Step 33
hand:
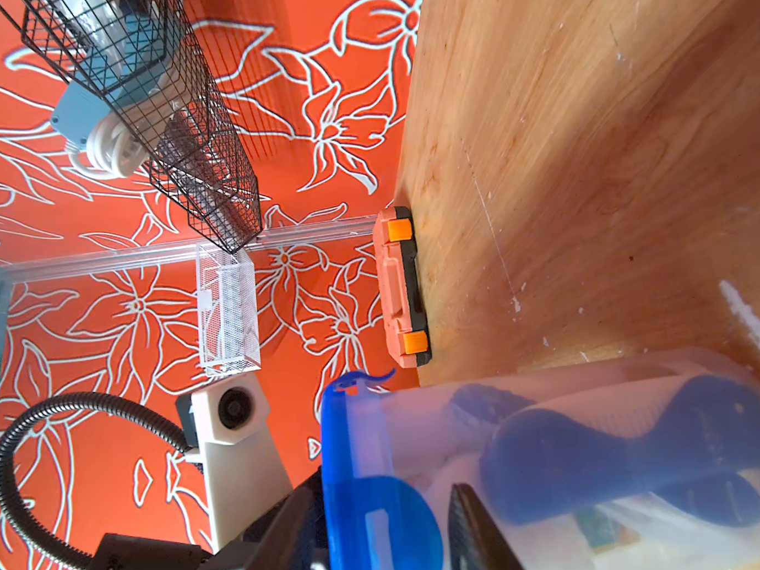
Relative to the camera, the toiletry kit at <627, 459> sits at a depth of 11.0 centimetres.
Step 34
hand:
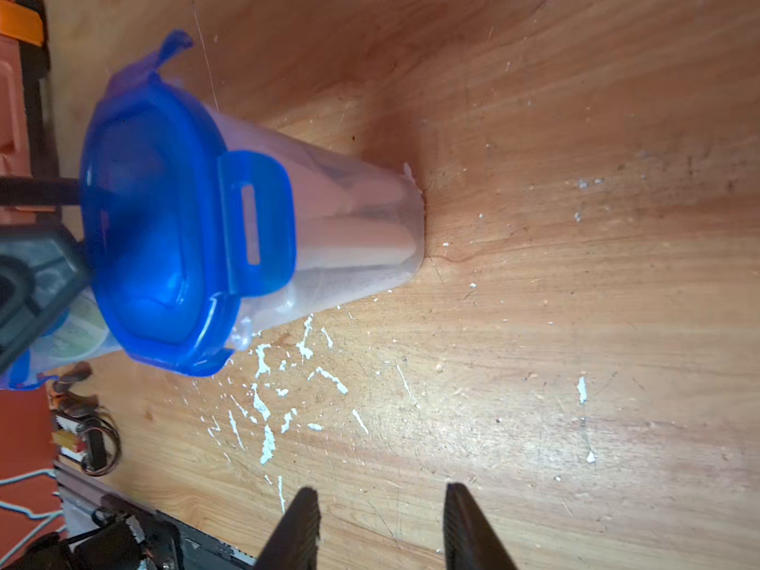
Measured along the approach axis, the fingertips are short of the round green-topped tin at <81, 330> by 13.9 centimetres.
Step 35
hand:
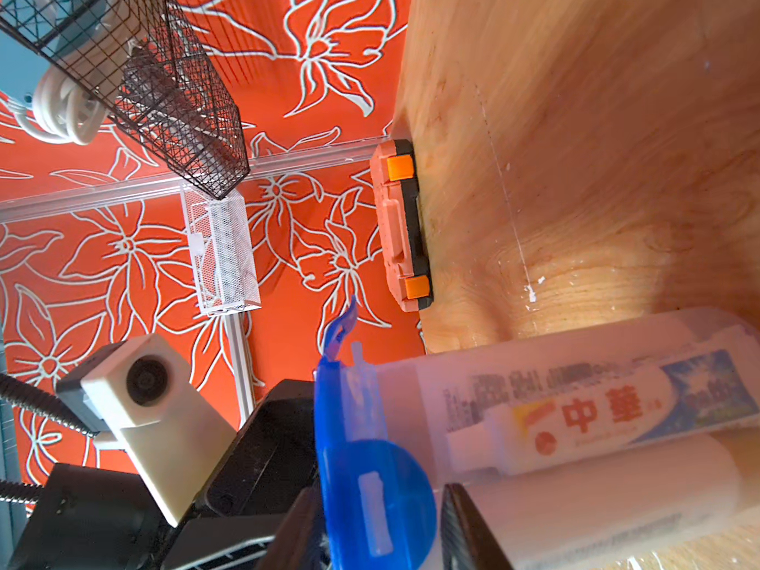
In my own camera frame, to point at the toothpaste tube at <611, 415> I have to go up.
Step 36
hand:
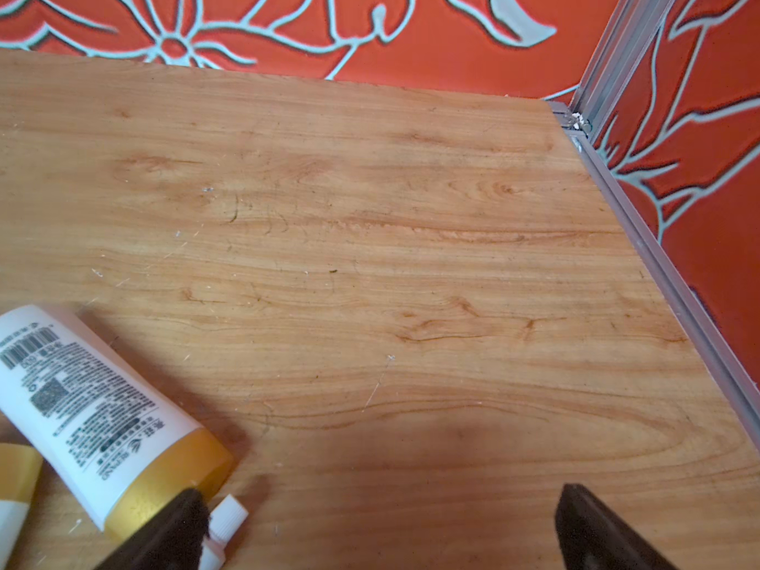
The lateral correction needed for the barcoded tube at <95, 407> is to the left.
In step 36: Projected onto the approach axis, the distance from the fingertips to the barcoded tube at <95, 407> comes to 4.8 centimetres.
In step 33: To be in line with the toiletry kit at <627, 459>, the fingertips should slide 7.1 centimetres right.
